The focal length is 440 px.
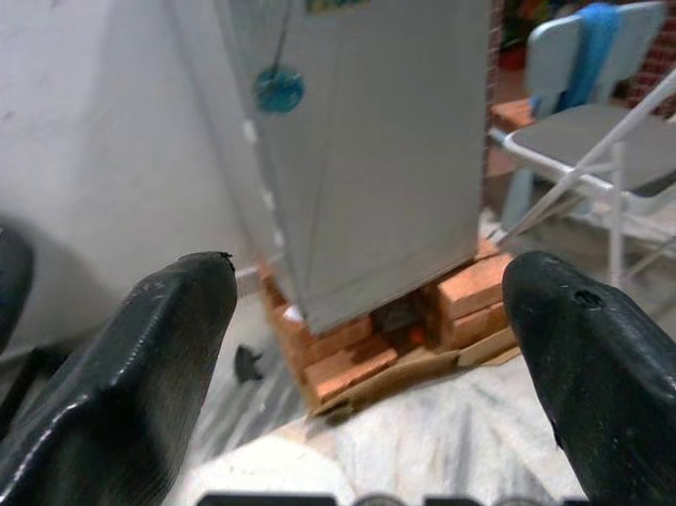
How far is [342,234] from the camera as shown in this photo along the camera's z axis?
77.4 centimetres

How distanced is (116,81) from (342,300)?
2.168ft

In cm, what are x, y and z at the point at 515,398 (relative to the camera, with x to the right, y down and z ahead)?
(38.1, 31.3, 92.9)

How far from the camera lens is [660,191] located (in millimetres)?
817

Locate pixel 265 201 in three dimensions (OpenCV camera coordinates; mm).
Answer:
(-122, -88, 735)

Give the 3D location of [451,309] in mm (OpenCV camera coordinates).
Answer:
(244, 120, 934)

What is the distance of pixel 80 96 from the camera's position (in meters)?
0.905

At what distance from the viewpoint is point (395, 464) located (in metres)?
0.851

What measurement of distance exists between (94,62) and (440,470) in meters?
1.067

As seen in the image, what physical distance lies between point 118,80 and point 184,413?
3.370ft

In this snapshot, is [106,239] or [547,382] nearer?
[547,382]

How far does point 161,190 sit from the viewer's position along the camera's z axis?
106.6cm

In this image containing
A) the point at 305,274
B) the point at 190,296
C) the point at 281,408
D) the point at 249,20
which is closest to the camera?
the point at 190,296

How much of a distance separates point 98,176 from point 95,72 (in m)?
0.226

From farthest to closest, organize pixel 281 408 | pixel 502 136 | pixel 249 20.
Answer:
pixel 502 136
pixel 281 408
pixel 249 20

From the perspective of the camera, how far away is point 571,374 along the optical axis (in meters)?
0.074

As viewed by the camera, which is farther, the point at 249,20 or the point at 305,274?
the point at 305,274

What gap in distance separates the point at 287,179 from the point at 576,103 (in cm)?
90.3

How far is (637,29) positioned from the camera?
105.1cm

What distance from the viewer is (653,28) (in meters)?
1.072

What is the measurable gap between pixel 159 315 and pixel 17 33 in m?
1.036

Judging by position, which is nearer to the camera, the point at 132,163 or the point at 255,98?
the point at 255,98

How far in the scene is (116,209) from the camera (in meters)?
1.045
